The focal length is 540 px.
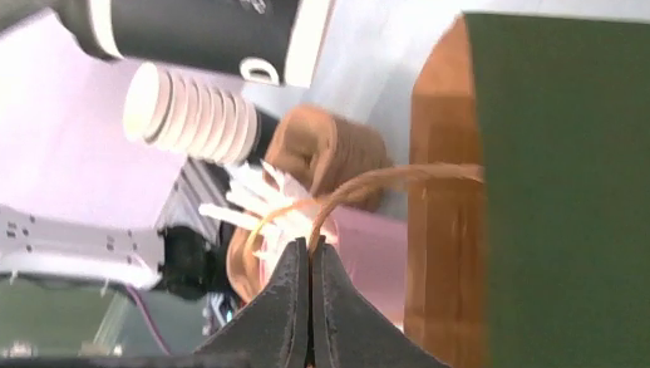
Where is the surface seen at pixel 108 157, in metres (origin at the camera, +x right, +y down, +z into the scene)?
(-0.373, -0.045, 0.924)

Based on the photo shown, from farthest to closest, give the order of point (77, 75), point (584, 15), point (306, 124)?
point (77, 75), point (306, 124), point (584, 15)

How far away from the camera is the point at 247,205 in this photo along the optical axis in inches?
18.66

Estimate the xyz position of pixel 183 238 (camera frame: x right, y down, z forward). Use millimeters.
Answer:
(-179, 69, 683)

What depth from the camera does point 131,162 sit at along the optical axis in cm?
95.2

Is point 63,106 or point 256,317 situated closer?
point 256,317

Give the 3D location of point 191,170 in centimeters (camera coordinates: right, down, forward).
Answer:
(-23.9, -2.4, 96.4)

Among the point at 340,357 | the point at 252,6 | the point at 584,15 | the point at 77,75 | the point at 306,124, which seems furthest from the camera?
the point at 77,75

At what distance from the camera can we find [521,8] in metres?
0.534

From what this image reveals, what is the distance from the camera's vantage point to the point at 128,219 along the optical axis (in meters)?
1.009

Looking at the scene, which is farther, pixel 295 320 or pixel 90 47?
pixel 90 47

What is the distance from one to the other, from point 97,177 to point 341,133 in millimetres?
577

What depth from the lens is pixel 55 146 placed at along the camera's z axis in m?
0.868

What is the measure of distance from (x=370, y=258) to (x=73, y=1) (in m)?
0.286

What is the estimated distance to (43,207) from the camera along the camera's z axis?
911 millimetres

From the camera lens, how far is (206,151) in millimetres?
654

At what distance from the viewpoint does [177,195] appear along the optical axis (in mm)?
989

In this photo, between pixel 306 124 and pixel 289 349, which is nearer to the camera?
pixel 289 349

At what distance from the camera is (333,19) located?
757mm

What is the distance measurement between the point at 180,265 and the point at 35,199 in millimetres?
393

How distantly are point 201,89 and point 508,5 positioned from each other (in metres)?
0.344

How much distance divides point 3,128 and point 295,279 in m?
0.862

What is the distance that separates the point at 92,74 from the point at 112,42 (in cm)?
66.4
